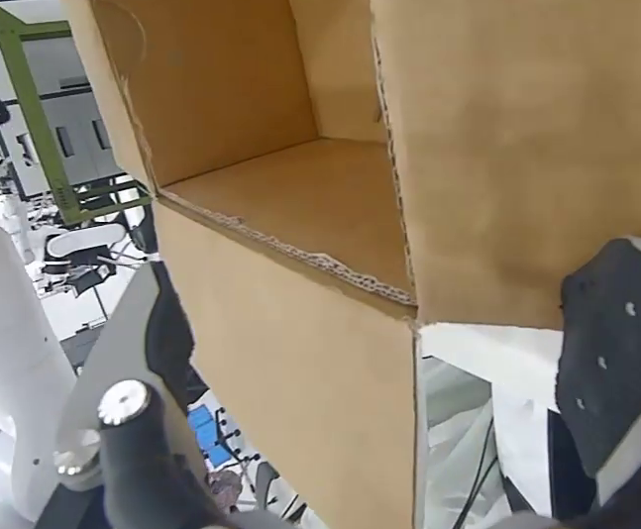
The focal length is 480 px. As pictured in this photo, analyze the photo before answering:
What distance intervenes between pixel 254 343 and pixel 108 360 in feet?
0.517

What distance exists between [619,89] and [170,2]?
0.363 meters

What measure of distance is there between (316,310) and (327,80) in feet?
0.909

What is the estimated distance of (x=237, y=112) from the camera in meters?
0.412

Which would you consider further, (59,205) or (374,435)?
(59,205)

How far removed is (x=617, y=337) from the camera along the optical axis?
0.082 m

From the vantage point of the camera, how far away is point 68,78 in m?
1.753

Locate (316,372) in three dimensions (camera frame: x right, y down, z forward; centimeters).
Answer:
(-0.3, 4.5, 20.0)

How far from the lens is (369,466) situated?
183 millimetres

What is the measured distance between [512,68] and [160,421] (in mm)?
100

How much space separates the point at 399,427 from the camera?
0.159m

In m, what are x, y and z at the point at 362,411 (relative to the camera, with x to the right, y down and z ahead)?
(0.014, 0.055, 0.177)

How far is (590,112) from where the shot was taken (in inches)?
3.71

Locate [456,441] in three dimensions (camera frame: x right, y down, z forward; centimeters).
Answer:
(22.4, 30.6, 79.5)

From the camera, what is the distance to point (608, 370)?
83 mm

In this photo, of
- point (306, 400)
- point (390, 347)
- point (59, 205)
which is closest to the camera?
point (390, 347)

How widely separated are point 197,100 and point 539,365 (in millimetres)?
339

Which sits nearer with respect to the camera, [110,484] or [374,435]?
[110,484]

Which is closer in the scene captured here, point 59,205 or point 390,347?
point 390,347

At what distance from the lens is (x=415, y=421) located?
0.151 meters

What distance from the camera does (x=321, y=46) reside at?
391 millimetres

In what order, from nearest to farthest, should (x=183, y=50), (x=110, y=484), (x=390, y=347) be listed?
(x=110, y=484), (x=390, y=347), (x=183, y=50)

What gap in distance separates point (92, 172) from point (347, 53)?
5.903 feet
